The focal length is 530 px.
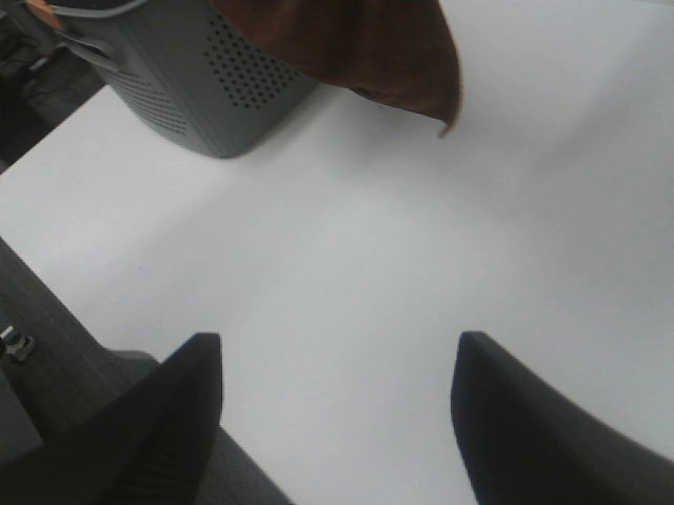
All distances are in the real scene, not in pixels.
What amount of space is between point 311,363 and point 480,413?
293 millimetres

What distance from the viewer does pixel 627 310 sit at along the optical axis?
35.0 cm

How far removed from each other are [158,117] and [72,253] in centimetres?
15.5

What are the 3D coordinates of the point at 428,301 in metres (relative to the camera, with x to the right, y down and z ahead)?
(0.067, 0.050, 0.389)

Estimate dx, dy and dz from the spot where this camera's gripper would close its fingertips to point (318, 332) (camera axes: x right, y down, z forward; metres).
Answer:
(-0.014, 0.043, 0.277)

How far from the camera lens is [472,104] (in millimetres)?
483

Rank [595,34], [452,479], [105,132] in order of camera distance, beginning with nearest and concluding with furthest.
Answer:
[452,479] → [595,34] → [105,132]

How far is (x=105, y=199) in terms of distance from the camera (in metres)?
0.543

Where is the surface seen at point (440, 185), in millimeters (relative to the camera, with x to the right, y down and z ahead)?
(87, -41, 443)

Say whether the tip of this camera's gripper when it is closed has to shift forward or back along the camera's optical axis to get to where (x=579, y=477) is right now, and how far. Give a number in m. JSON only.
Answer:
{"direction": "back", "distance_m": 0.054}

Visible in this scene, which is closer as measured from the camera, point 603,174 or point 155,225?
point 603,174

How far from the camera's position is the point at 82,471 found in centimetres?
6.6

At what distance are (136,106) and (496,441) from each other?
51.0 cm

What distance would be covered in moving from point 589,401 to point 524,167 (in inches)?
7.43

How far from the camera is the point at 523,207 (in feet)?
1.350

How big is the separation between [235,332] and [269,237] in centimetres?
9.0

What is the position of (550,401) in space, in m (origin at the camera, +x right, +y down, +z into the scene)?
(0.035, 0.028, 0.088)

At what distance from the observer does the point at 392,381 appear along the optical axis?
363 millimetres

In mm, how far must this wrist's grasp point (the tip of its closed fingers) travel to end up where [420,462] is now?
244

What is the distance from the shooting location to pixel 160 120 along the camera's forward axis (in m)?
0.515

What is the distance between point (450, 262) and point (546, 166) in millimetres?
114

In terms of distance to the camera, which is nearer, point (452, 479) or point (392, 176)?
point (452, 479)

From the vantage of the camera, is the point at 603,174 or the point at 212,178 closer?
the point at 603,174

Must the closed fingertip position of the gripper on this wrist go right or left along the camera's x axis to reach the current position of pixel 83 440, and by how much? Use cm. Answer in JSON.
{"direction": "left", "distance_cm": 3.6}

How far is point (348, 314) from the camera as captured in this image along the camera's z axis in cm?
40.0

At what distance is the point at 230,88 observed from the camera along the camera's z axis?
18.61 inches

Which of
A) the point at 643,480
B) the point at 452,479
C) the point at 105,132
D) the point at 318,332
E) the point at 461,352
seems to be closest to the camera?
the point at 643,480
